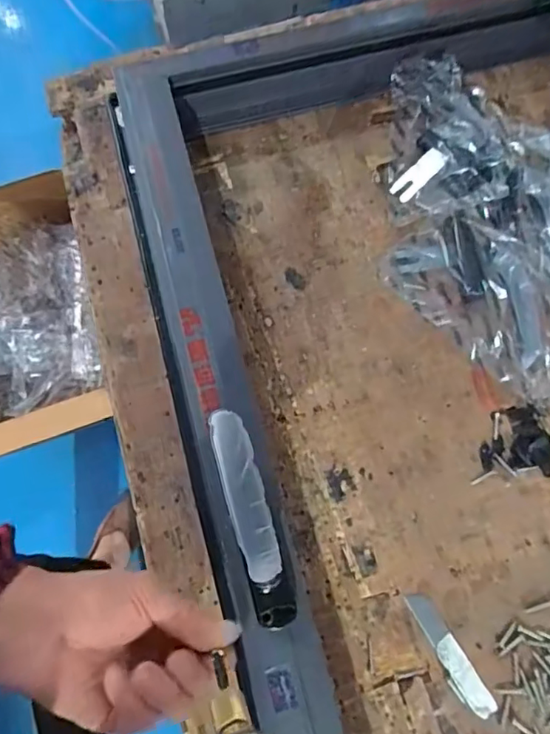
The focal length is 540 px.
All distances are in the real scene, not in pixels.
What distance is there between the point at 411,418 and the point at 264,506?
19.9 cm

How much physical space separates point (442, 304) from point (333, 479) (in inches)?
7.73

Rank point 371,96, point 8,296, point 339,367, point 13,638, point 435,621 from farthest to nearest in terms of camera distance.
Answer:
point 8,296 > point 371,96 > point 339,367 > point 435,621 > point 13,638

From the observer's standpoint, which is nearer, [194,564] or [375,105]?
[194,564]

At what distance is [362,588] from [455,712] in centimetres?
11.4

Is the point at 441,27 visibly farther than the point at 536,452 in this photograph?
Yes

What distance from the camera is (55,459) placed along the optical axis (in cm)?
99.8

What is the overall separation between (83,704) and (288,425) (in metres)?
0.263

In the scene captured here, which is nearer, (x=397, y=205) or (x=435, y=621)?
(x=435, y=621)

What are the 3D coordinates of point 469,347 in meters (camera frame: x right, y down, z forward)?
(0.182, -0.018, 0.505)

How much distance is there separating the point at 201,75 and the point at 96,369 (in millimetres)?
701

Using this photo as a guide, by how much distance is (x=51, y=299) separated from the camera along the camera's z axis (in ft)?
3.949

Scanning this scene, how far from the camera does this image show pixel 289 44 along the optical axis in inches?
20.33

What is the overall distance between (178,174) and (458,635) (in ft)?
1.497

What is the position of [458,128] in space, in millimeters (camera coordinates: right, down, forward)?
(173, -225, 510)

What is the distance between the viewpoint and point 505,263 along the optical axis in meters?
0.504

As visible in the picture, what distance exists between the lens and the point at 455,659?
436 millimetres

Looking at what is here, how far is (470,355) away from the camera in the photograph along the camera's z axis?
50.4cm

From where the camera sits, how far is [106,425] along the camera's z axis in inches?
39.86

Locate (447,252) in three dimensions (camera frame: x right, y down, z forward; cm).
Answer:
(16.8, -11.1, 52.5)

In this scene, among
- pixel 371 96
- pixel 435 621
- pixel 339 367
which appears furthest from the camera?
pixel 371 96

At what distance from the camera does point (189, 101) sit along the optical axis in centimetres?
55.6

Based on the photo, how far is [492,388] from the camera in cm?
49.5
